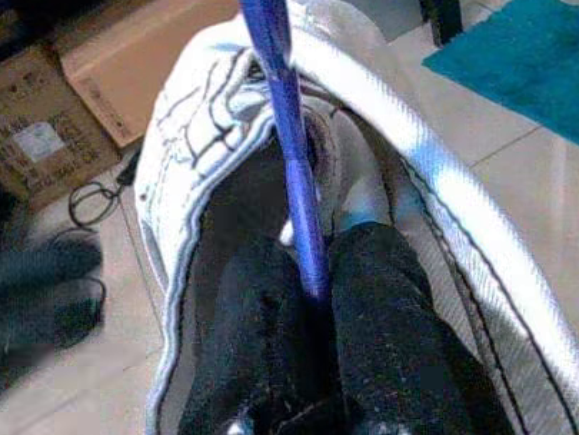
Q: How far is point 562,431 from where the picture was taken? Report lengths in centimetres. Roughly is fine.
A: It's about 9 centimetres away.
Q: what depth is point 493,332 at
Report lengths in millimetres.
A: That's 100 millimetres.
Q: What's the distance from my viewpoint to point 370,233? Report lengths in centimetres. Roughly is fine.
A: 9 centimetres from the camera.
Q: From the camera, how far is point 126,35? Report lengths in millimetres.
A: It's about 1153 millimetres away.
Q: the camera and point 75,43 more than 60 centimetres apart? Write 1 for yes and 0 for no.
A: 1
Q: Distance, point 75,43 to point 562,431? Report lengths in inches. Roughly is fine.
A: About 51 inches.
